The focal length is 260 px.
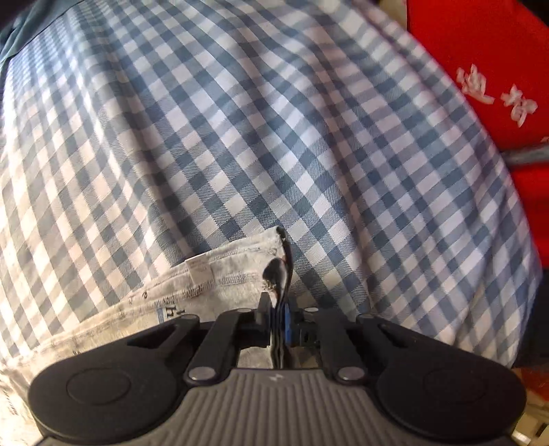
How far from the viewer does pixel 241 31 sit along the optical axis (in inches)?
8.54

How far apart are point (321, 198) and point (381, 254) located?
0.078 meters

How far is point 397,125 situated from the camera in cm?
23.2

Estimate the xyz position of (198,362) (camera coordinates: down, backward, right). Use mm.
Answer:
(36, -65, -23)

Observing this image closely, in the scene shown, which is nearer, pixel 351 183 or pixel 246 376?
pixel 246 376

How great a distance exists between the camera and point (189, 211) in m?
0.207

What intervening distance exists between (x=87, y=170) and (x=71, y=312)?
0.146m

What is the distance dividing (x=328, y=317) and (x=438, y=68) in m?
0.315

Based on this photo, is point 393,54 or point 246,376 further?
point 393,54

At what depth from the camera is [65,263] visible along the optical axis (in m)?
0.193

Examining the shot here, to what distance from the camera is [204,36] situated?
0.718 feet

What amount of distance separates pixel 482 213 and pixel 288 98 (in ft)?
0.810

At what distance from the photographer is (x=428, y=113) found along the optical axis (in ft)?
0.707

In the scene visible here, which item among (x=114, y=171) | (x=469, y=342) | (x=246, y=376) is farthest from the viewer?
(x=469, y=342)

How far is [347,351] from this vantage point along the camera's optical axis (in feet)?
0.227

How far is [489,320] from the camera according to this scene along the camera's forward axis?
0.738 ft

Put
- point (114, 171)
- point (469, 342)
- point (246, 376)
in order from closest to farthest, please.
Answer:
point (246, 376) → point (114, 171) → point (469, 342)

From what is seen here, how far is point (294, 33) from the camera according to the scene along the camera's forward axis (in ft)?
0.731

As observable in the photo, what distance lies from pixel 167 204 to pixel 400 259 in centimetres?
21.6

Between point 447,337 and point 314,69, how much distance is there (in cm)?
30.8

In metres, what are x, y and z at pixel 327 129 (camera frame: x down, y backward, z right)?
(-0.096, -0.206, 0.045)

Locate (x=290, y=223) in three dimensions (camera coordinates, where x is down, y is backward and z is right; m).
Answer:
(-0.013, -0.216, 0.012)
